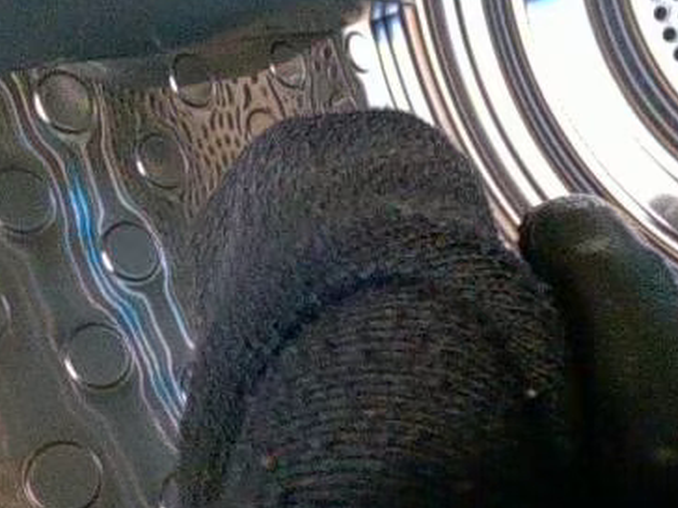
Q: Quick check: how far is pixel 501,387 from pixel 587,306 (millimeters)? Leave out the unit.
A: 11
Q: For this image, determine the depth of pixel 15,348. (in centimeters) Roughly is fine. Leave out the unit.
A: 25
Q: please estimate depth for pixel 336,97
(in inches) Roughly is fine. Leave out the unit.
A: 18
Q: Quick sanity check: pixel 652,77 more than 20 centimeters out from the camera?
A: Yep.
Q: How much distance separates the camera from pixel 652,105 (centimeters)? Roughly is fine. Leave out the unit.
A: 47
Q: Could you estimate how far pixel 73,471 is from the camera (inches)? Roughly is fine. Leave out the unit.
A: 10
